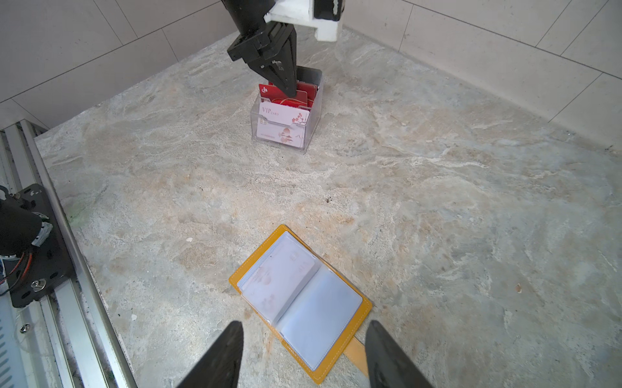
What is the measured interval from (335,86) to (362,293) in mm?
395

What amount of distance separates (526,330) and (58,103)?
0.919 m

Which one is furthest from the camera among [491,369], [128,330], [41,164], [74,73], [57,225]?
[74,73]

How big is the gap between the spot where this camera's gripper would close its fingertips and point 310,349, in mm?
191

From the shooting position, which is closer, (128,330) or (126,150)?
(128,330)

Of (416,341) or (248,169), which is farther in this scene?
(248,169)

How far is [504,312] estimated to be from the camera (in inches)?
10.42

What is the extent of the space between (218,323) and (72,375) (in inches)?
6.97

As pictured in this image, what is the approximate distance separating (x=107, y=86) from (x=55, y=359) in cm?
55.2

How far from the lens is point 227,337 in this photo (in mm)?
80

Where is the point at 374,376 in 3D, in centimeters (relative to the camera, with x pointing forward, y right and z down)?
(8.1, 2.8, 5.8)

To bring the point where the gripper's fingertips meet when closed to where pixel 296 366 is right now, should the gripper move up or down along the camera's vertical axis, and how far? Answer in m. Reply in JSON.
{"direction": "down", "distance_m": 0.120}

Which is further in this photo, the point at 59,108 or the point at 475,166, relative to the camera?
the point at 59,108

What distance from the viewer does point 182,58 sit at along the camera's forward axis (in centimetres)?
60.4

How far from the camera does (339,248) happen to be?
1.021 feet

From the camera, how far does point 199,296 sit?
0.293 meters

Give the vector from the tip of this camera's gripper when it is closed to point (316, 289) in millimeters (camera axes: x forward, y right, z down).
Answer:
(186, 22, 46)

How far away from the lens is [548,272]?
0.925 feet

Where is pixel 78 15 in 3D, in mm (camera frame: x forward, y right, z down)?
(445, -449, -370)

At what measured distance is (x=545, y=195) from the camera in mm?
330

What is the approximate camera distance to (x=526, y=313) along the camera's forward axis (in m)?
0.263

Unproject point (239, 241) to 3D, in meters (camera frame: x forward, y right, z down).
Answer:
(0.324, -0.090, 0.045)

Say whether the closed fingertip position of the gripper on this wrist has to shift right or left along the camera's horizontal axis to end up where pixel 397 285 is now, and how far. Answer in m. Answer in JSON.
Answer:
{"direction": "right", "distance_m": 0.129}

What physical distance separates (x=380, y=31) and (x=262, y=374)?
27.79 inches

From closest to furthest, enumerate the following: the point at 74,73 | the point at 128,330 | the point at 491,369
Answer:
1. the point at 491,369
2. the point at 128,330
3. the point at 74,73

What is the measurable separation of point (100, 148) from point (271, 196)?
363 millimetres

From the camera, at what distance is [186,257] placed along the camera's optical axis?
317mm
